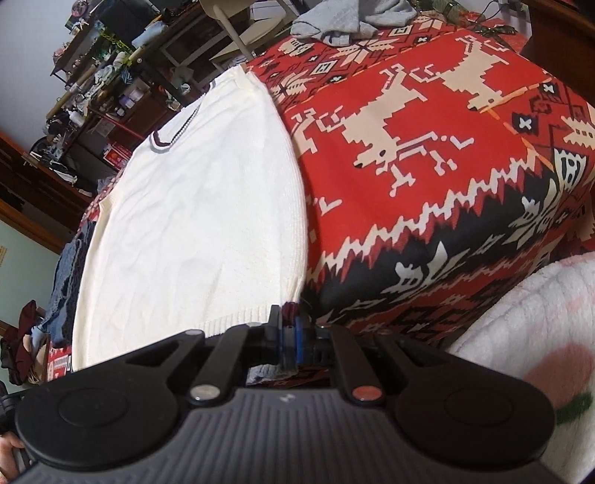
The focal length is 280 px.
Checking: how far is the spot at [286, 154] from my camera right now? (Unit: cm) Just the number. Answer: 22.6
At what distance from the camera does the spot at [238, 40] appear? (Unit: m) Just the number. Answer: 0.830
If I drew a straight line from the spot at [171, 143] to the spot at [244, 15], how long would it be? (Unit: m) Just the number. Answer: 1.486
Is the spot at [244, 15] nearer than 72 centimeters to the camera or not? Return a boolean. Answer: false
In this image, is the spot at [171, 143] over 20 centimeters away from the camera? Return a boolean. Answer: true
